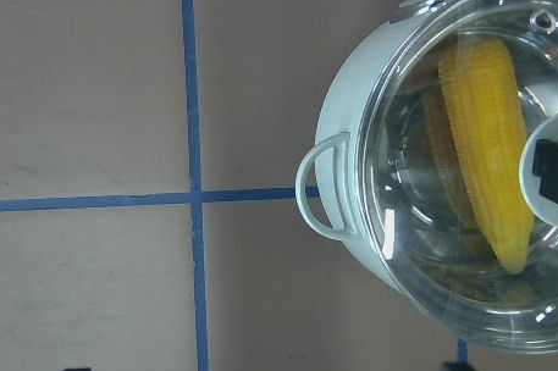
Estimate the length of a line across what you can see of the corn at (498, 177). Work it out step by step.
True size ≈ 18.3 cm
Edge pixels: (469, 39), (519, 272)
Size in pixels = √((519 − 469)² + (272 − 39)²) = 238 px
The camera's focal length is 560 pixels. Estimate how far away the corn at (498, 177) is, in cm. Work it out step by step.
Depth = focal length × true size / size in pixels = 560 × 18.3 / 238 = 43.1 cm
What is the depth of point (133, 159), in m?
0.491
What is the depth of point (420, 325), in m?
0.516
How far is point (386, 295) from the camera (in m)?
0.512
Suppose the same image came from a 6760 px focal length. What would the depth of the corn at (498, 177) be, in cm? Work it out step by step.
Depth = focal length × true size / size in pixels = 6760 × 18.3 / 238 = 519.8 cm
